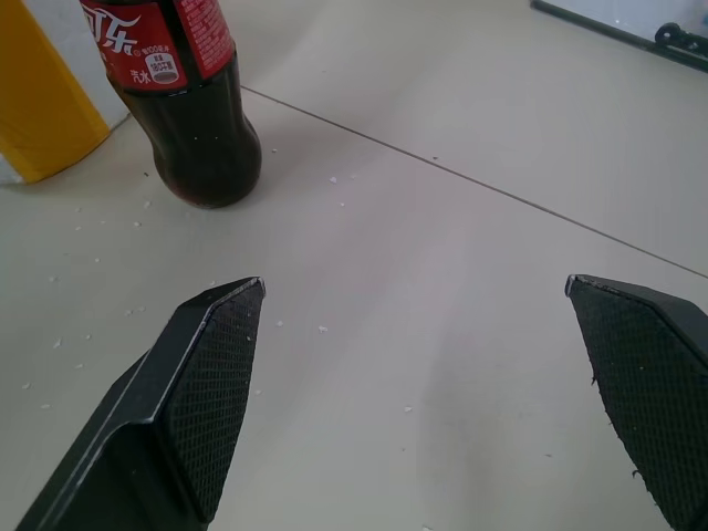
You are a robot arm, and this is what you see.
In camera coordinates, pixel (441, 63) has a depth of 30.8 centimeters.
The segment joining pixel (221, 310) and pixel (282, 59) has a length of 27.6 centimeters.
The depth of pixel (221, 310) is 7.7 centimeters.
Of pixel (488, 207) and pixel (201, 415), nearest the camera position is pixel (201, 415).
